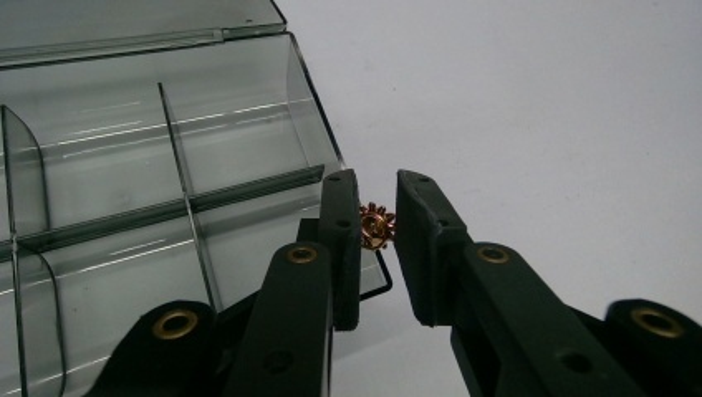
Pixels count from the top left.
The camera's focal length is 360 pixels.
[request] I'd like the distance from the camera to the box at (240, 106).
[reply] 0.191 m or so.
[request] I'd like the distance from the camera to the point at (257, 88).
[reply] 0.197 m or so.
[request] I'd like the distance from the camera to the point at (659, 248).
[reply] 0.215 m or so.
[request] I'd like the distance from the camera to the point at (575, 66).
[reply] 0.260 m or so.
